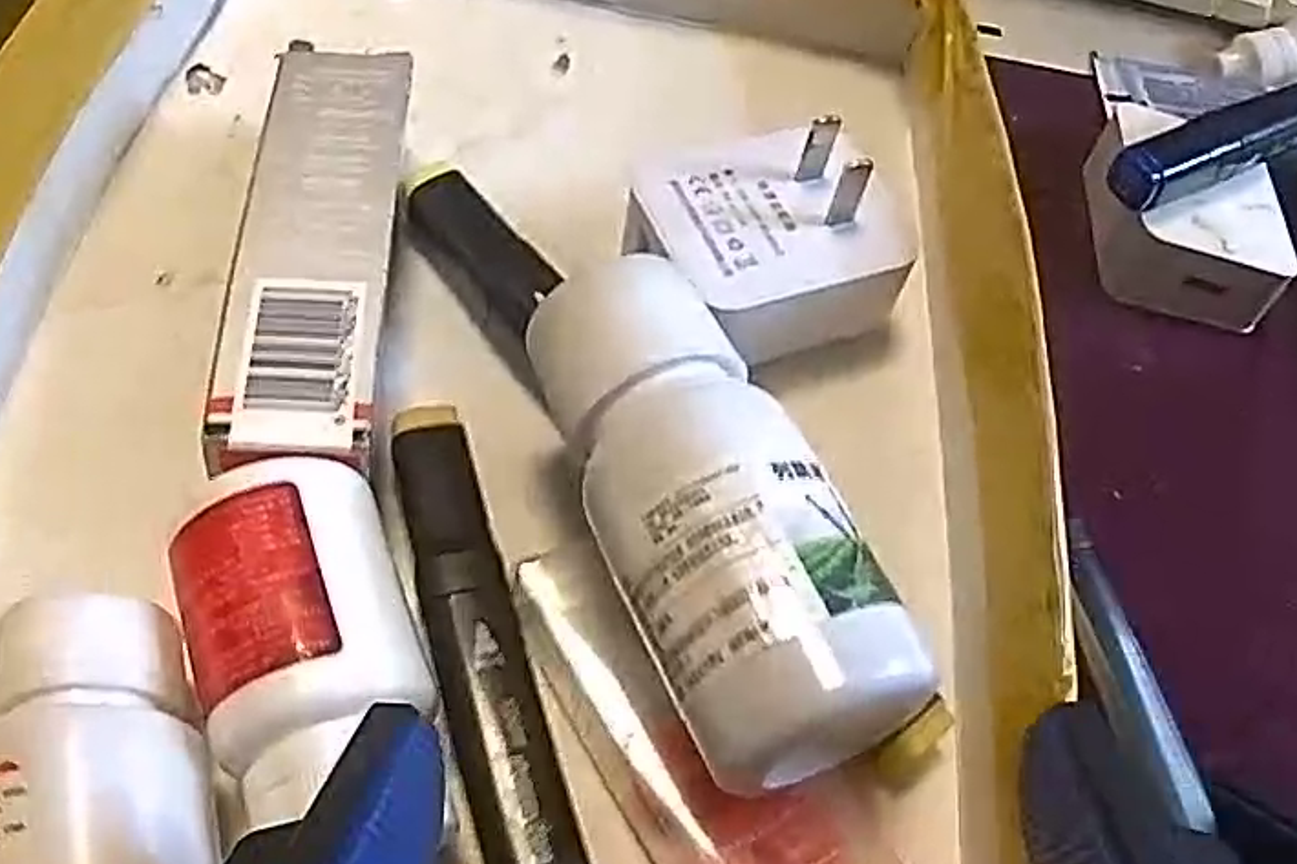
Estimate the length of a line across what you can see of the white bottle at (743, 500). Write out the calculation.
Physical span ≈ 3.2 cm
Edge pixels: (611, 567), (820, 462)
Apparent span = √((820 - 611)² + (567 - 462)²) = 234 px
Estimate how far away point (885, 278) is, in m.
0.211
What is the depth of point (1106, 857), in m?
0.090
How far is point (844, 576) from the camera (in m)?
0.144
